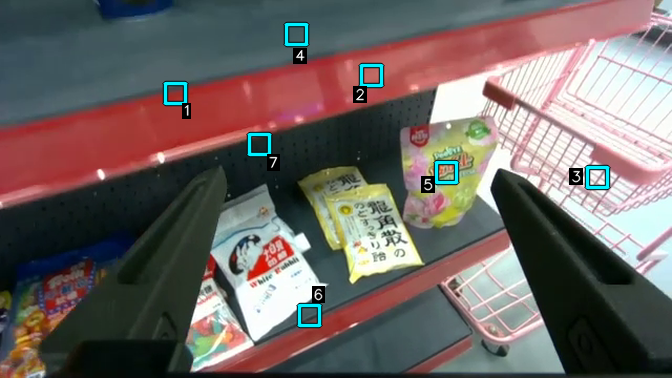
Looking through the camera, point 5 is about 59 cm away.
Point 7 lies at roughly 63 cm from the camera.
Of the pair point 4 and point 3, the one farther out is point 3.
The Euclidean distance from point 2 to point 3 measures 48 cm.
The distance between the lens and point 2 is 26 cm.
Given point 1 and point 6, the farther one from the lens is point 6.
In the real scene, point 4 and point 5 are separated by 40 cm, point to point.
